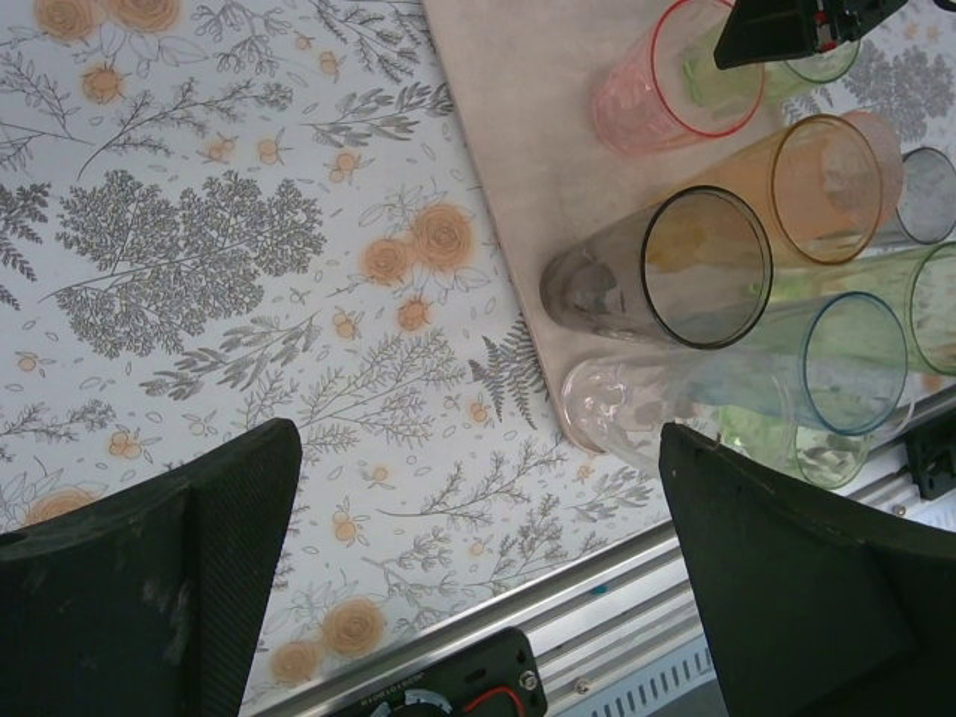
### Under 0.8 meters from my fingertips to the tray @ column 523, row 135?
(1) Yes
(2) No
(1)

